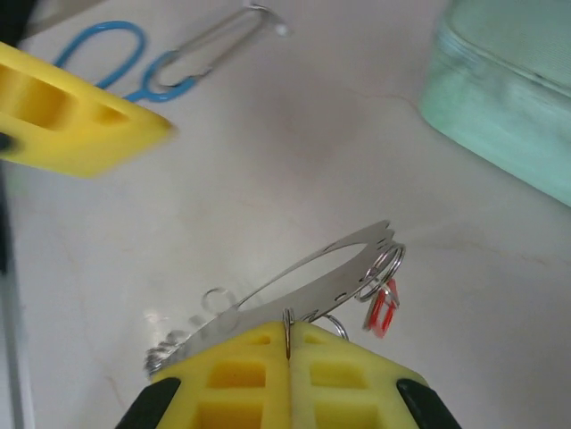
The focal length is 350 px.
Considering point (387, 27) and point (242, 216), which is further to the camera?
point (387, 27)

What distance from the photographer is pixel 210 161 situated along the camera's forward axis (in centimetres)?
34.9

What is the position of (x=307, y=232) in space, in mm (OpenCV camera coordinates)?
(20, 16, 298)

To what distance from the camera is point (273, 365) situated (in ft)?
0.226

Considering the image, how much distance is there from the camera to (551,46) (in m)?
0.227

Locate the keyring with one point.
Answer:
(312, 273)

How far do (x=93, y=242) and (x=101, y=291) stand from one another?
0.052 m

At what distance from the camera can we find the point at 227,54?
16.14 inches

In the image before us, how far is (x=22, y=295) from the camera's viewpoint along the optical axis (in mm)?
321

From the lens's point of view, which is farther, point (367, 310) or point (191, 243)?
point (191, 243)

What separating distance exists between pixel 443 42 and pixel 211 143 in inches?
8.81

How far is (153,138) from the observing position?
99 millimetres

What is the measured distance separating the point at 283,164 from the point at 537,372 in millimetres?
248

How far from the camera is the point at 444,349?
0.242 metres

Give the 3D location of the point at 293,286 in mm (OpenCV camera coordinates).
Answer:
(8, 57, 280)

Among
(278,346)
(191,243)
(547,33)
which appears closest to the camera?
(278,346)

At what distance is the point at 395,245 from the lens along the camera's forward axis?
0.902ft
